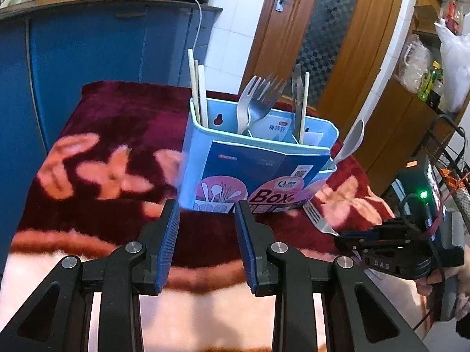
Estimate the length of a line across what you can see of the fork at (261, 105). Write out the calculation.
Real span: about 2.3 cm
Edge pixels: (251, 99), (269, 111)
Span in the image = sqrt((269 - 251)^2 + (111 - 99)^2) = 22 px
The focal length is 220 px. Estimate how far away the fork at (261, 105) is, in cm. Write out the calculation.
Distance = focal length * real span / span in the image = 220 * 2.3 / 22 = 23.0 cm
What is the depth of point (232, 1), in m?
1.205
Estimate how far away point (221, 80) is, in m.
1.540
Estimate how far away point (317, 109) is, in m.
1.387
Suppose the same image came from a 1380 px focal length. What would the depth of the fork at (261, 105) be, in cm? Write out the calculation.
Distance = focal length * real span / span in the image = 1380 * 2.3 / 22 = 144.3 cm
